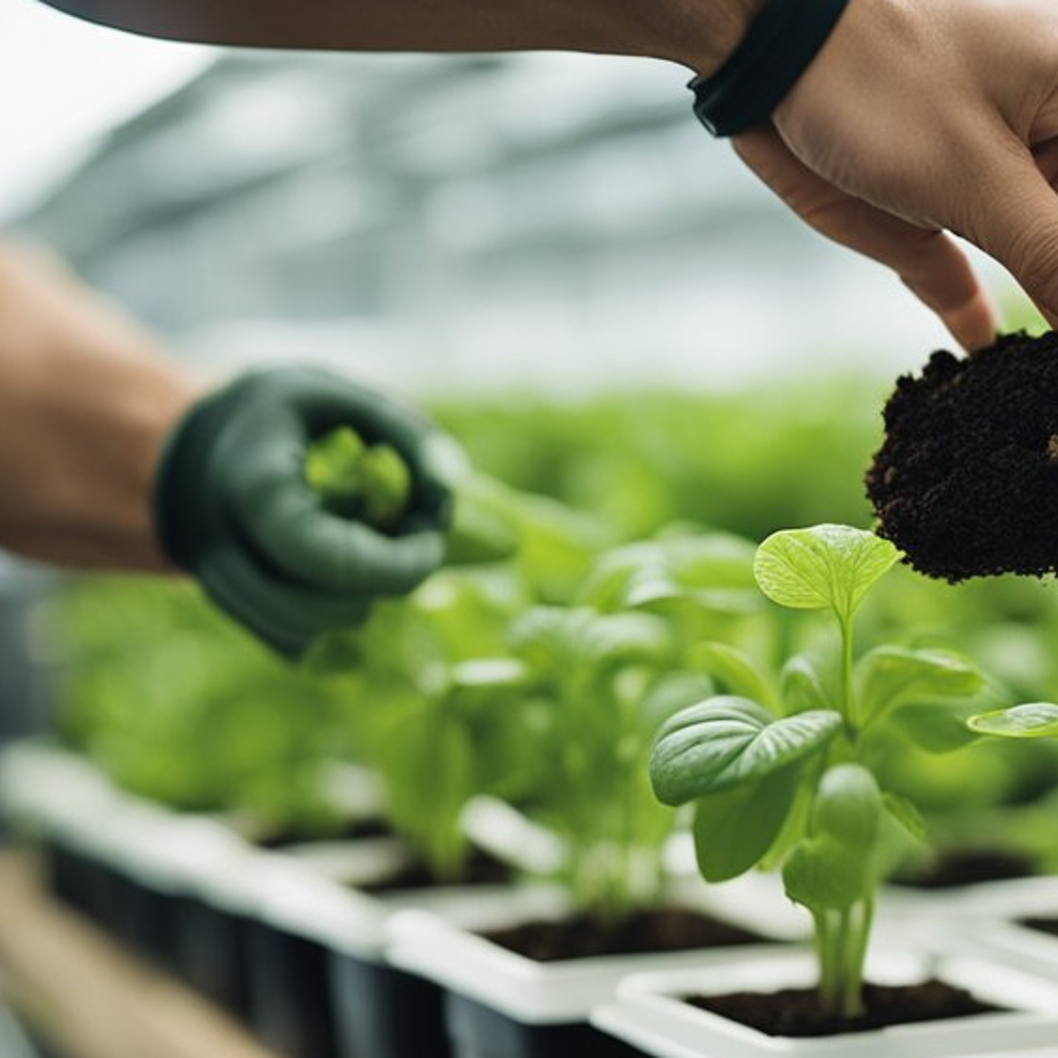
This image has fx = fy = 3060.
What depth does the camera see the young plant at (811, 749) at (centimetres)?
76.3 cm
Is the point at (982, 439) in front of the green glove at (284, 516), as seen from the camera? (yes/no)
Yes
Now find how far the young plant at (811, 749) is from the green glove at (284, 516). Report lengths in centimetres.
32.1 cm
